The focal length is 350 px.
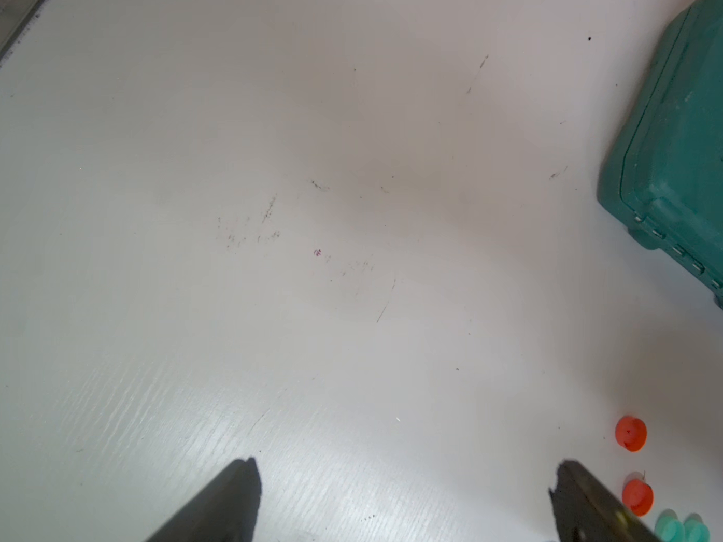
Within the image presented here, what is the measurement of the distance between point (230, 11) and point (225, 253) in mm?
142

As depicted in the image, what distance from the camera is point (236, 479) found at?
8.9cm

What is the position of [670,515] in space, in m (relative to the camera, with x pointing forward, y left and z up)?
(0.273, -0.280, -0.208)

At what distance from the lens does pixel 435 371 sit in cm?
24.7

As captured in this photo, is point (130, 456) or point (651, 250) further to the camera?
point (651, 250)

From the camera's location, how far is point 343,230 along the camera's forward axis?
240 mm

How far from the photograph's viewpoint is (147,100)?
0.23 m

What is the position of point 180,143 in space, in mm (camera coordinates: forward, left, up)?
(229, 107, 72)

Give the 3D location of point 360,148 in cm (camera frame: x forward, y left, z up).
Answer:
(24.3, -0.1, 7.8)

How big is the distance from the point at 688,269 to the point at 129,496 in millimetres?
430

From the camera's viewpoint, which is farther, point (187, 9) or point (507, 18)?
point (507, 18)

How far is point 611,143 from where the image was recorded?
0.893ft

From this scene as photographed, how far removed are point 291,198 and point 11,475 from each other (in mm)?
210

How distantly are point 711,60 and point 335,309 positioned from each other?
320 mm

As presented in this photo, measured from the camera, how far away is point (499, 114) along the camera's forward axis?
25.8 cm

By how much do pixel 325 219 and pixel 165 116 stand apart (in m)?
0.11

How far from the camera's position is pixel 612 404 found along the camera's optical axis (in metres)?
0.27

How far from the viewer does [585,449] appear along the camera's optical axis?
26.2cm

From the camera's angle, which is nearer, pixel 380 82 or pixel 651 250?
pixel 380 82

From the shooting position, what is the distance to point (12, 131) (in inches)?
8.60

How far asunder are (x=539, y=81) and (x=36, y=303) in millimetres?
360
